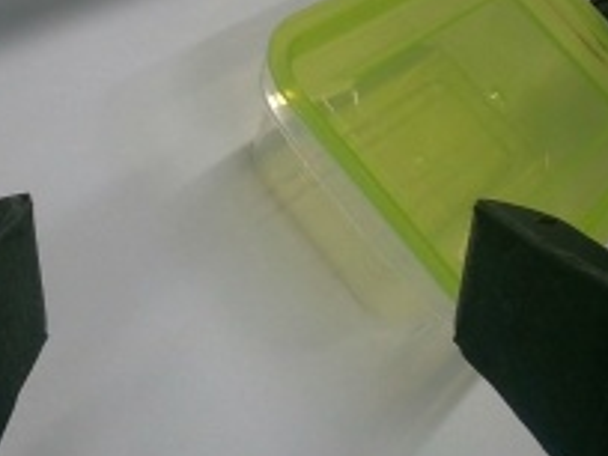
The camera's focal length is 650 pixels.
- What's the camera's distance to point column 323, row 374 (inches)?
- Approximately 8.0 in.
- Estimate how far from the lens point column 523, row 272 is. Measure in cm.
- 9.6 cm or so.
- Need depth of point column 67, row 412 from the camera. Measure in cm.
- Approximately 16.3 cm.
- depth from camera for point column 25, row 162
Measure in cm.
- 18.9 cm from the camera.
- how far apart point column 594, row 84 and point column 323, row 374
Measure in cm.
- Straight line: 15.9 cm.
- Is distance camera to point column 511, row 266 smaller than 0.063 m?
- No.
